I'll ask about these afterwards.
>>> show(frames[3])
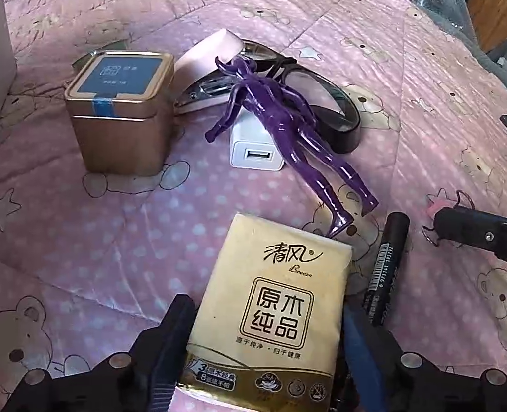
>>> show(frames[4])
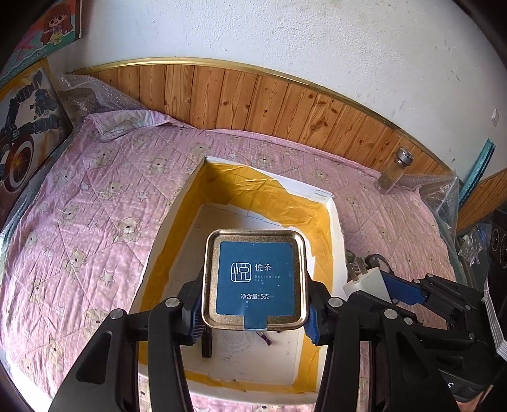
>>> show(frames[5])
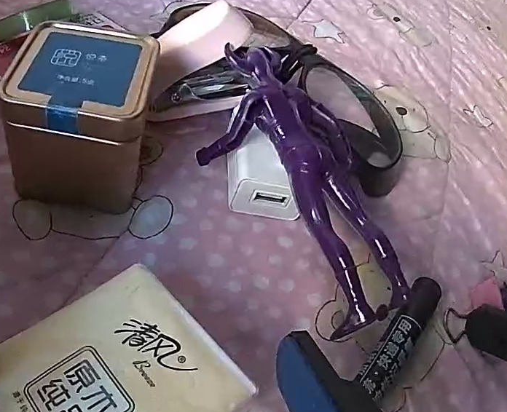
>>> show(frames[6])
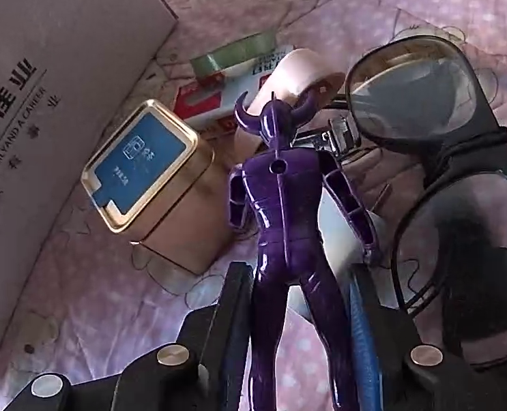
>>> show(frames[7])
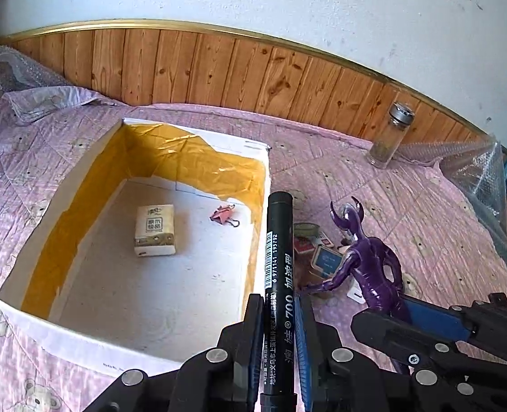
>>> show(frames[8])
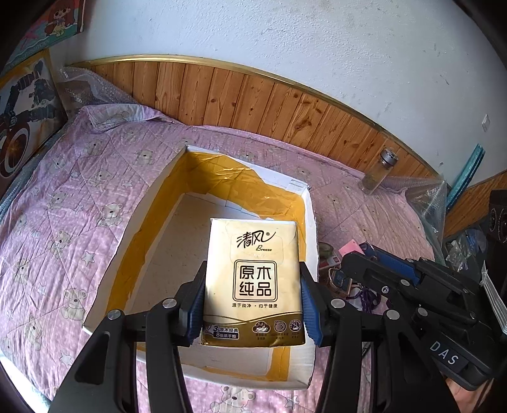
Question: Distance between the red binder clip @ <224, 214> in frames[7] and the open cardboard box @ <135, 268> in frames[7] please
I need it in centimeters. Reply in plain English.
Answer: Close to 16.4 cm.

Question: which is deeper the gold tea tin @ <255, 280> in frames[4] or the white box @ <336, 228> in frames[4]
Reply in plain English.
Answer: Probably the white box.

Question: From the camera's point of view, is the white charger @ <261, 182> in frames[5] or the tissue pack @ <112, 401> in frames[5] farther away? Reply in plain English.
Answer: The farther one is the white charger.

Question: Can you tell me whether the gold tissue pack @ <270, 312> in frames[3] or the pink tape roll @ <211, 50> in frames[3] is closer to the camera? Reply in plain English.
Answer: The gold tissue pack.

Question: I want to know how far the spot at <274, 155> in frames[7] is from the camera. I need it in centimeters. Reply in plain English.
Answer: About 60.5 cm.

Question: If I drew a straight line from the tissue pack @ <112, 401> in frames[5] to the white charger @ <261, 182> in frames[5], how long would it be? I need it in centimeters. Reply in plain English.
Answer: 9.6 cm or so.

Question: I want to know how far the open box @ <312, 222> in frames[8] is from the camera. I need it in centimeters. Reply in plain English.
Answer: Its depth is about 27.2 cm.

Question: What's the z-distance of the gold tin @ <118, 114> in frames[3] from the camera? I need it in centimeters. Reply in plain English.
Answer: Maybe 12.3 cm.

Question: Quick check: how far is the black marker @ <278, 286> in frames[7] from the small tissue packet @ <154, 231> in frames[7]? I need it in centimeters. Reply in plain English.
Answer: About 27.1 cm, straight-line.

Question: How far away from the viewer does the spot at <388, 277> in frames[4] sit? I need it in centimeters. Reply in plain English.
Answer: Close to 12.9 cm.

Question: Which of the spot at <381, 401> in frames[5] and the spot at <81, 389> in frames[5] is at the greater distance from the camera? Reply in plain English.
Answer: Probably the spot at <381, 401> in frames[5].

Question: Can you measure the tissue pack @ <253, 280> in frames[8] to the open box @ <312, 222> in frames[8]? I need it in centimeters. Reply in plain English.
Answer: 19.7 cm or so.

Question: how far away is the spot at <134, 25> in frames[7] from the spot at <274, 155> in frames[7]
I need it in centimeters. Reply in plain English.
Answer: The distance is about 47.9 cm.

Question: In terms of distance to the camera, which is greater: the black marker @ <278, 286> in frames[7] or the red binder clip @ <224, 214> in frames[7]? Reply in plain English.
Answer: The red binder clip is more distant.

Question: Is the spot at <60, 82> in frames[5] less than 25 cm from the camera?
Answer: yes

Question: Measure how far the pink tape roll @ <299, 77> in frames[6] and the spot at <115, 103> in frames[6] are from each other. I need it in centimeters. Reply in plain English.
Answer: Close to 17.0 cm.

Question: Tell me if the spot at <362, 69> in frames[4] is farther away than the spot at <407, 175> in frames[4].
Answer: no

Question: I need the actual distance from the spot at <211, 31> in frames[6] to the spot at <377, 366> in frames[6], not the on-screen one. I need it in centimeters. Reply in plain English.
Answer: It's about 24.0 cm.

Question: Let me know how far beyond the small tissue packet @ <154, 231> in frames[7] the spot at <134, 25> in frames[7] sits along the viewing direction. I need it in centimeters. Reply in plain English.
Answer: Roughly 16.9 cm farther from the camera.

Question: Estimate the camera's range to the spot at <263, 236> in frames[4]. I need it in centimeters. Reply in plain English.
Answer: Close to 8.9 cm.

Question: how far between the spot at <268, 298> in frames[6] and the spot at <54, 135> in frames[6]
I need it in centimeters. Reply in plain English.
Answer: Approximately 18.4 cm.

